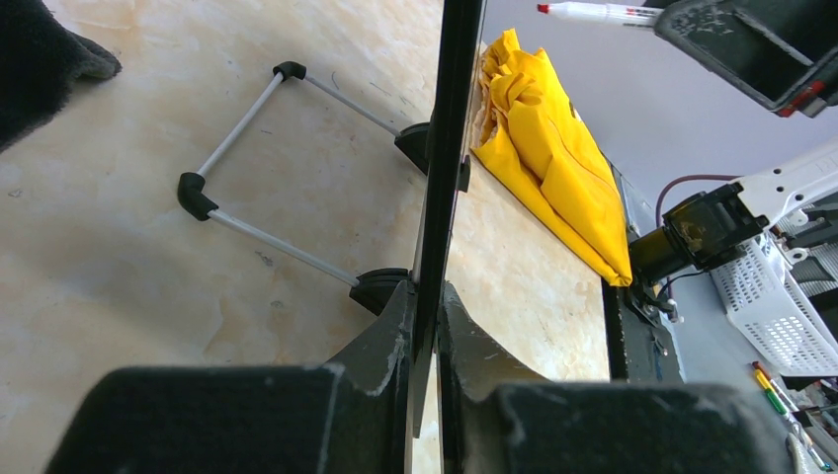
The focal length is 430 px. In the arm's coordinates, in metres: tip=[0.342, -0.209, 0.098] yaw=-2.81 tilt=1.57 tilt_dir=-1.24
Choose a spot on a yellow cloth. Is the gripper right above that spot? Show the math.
Yellow cloth: at (537, 150)
Where the gripper would land: (317, 374)
Gap right in the picture ≈ 0.178 m
Gap up in the picture ≈ 0.268 m
Picture right, in the arm's axes = (cos(yaw), sin(yaw)) = (cos(-2.81), sin(-2.81)) = (-0.946, -0.326)
Picture up, in the arm's axes = (-sin(yaw), cos(yaw)) = (0.326, -0.946)
Move = gap right · picture right + gap up · picture up = 0.178 · (-0.946, -0.326) + 0.268 · (0.326, -0.946) = (-0.081, -0.312) m
Goal = tip + move = (0.342, -0.209) + (-0.081, -0.312) = (0.261, -0.521) m
Length of the move = √((-0.081)² + (-0.312)²) = 0.322 m
Lined up (within 0.02 m)? 0.322 ≥ 0.02, so no
